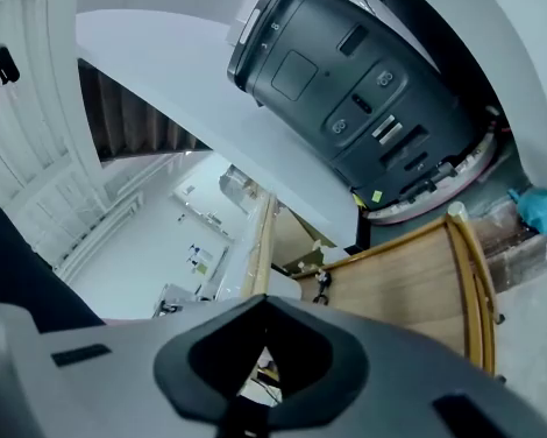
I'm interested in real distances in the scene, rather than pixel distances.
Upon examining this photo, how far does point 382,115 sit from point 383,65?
168 mm

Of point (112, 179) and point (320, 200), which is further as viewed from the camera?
point (112, 179)

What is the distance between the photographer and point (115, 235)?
7.414 ft

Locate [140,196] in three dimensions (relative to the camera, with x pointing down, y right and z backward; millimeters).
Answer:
(-355, -2163, -2437)

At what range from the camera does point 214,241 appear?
9.904 ft

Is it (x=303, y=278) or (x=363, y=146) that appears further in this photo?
(x=363, y=146)

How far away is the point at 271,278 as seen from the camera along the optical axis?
0.480 m

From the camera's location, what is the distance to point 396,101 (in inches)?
17.63

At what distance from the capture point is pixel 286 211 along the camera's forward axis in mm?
855

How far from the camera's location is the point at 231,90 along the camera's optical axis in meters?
0.904

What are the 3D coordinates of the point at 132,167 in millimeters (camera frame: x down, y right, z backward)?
(-739, -2056, -2082)

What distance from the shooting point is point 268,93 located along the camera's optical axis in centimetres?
61.0

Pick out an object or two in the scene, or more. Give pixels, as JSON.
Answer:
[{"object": "pack", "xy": [257, 247]}]

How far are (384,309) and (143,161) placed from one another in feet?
10.166

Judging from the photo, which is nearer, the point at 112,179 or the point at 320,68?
the point at 320,68

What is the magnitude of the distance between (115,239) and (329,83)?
3.327 m

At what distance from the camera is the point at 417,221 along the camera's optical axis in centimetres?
64.7

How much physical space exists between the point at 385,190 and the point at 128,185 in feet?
9.845
